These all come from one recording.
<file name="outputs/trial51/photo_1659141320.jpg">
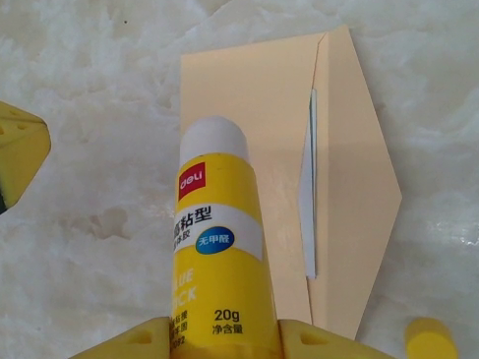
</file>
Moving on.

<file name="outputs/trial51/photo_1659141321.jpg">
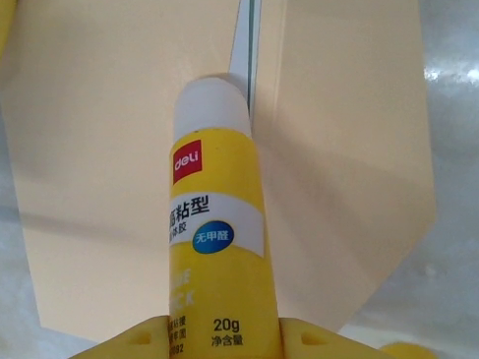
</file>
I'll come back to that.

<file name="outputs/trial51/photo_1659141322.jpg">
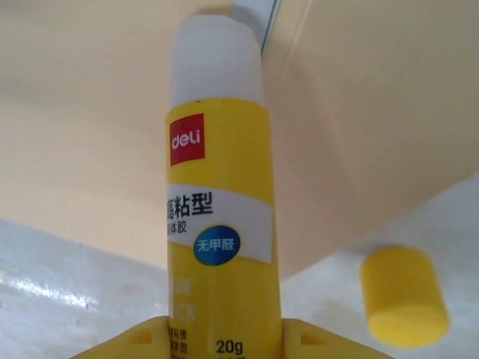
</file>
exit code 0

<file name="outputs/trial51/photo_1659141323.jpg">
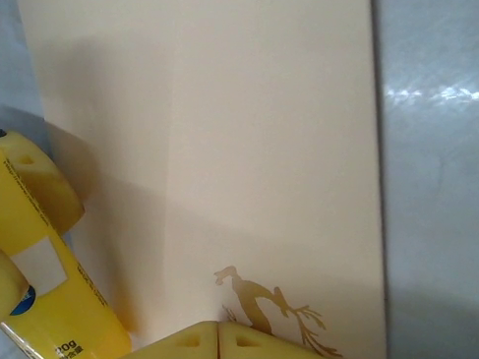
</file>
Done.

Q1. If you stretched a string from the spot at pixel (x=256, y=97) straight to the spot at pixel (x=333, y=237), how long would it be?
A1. about 0.028 m

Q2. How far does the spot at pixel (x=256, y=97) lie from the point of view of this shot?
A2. about 0.070 m

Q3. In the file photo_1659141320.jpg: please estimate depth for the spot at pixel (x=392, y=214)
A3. about 0.240 m

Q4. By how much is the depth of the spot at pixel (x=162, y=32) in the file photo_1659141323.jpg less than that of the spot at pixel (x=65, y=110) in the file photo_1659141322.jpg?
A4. 0.040 m

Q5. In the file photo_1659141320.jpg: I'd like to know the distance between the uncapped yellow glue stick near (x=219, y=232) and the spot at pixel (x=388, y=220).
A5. about 0.177 m

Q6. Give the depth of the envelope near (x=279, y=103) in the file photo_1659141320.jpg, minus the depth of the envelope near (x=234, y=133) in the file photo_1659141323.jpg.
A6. 0.194 m

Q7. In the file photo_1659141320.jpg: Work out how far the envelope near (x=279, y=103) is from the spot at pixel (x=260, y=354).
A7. about 0.216 m

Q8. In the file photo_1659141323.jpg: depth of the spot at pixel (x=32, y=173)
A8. about 0.098 m

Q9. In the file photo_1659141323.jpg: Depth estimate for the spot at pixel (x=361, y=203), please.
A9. about 0.062 m

